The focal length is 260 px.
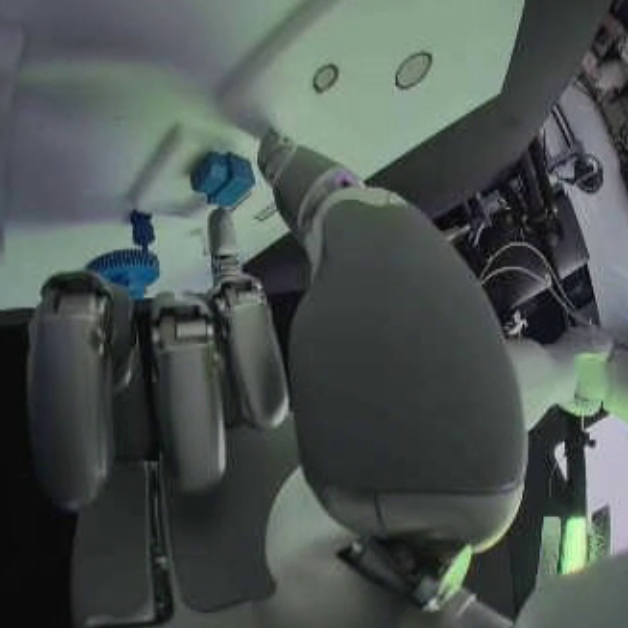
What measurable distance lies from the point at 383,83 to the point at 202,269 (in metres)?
0.22

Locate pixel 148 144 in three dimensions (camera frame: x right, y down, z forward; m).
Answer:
(-0.072, -0.058, 0.087)

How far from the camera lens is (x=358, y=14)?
0.07 meters

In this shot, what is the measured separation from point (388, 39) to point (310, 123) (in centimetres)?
5.1

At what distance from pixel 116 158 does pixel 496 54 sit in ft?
0.73

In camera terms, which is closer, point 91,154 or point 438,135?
point 91,154

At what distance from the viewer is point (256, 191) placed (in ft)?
0.49

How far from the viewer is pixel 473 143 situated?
0.24 m

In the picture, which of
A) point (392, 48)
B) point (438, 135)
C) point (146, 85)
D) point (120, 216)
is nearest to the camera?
point (146, 85)

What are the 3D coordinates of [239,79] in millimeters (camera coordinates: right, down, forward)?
(-28, -71, 78)

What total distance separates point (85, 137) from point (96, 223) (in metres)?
0.06

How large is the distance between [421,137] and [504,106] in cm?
11.2

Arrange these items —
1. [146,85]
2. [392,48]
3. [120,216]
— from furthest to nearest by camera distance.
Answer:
[120,216]
[392,48]
[146,85]

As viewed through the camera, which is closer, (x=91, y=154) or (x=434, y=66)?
(x=91, y=154)

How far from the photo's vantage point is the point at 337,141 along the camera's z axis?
0.14 m

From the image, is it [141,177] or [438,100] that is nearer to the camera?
[141,177]

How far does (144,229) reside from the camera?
0.420ft

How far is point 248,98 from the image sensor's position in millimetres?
85

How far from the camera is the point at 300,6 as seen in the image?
0.201 ft

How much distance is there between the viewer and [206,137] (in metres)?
0.10

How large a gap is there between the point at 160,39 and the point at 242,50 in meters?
0.03

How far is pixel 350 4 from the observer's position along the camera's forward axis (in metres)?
0.06

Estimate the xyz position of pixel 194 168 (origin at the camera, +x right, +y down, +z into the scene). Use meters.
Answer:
(-0.059, -0.057, 0.110)
